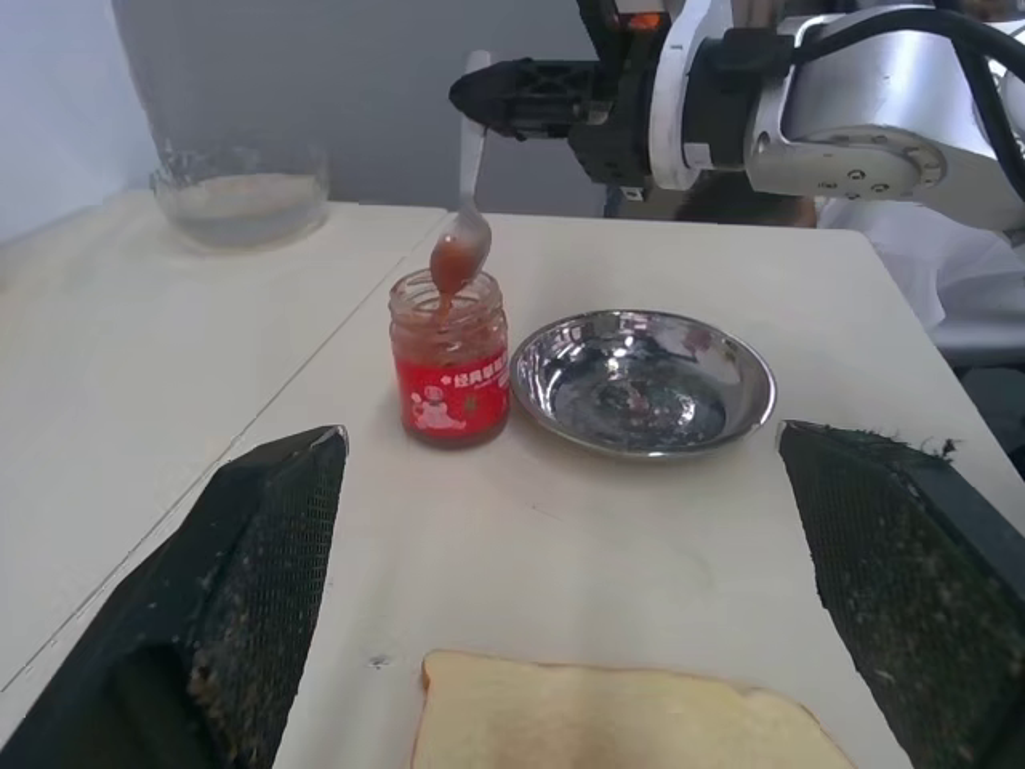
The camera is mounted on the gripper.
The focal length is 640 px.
Prompt: Exceeds 0.03 m in width: the jar?
Response: Yes.

Prompt: How far does the jar lie from the point of view of this shot? Answer in a sentence.
Response: Relative to the camera, the jar sits at a depth of 0.293 m.

Prompt: So how far is the spoon @ [460, 252] from the jar @ [450, 345]? Tell me briefly.
Response: Straight-line distance, the spoon @ [460, 252] to the jar @ [450, 345]: 0.043 m.

